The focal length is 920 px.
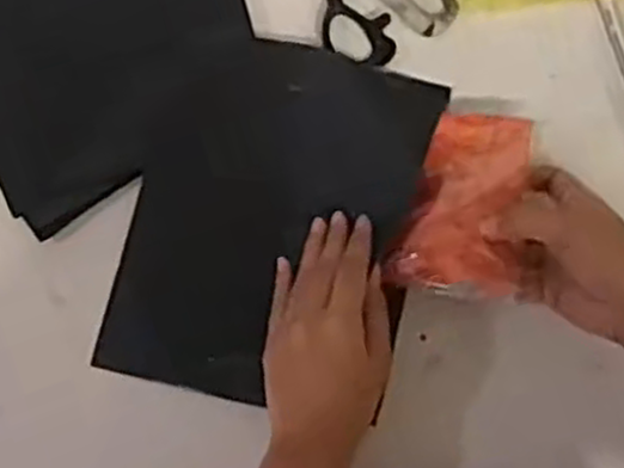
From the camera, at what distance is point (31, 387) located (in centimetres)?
58.7

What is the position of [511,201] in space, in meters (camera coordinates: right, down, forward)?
(0.122, -0.020, 0.566)

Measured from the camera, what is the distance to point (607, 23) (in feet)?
2.102

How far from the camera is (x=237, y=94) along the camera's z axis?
2.051 feet

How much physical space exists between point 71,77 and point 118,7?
0.060m

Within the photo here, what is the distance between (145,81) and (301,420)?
0.860 ft

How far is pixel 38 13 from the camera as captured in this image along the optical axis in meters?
0.640

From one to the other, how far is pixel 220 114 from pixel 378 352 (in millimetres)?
201

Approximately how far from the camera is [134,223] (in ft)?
2.001

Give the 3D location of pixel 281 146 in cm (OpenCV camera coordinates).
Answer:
(-2.0, -5.8, 61.3)

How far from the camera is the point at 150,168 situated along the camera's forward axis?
0.616 m

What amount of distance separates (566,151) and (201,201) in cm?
25.0

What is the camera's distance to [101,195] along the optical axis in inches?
24.24

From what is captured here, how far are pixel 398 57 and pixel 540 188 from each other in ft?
0.458

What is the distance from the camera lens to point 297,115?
0.614 meters

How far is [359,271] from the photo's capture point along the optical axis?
0.544 meters

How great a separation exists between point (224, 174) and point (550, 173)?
21.2cm

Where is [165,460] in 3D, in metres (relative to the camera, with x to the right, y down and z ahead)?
(-0.093, 0.143, 0.578)
